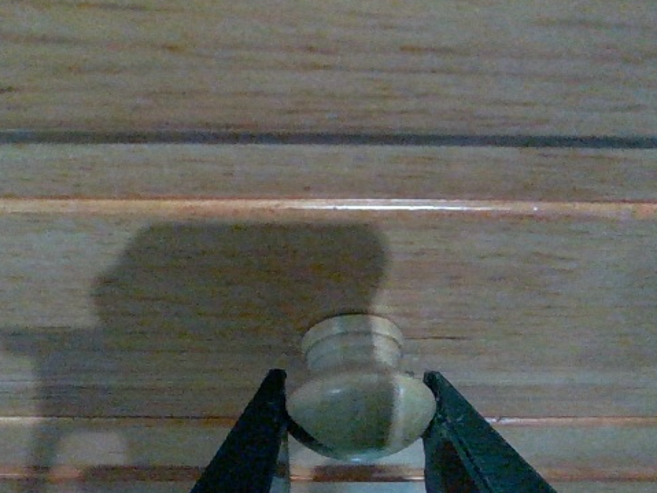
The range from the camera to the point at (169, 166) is 6.7 cm.
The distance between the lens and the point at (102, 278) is 8.1 cm.
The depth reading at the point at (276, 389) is 8.7 cm.
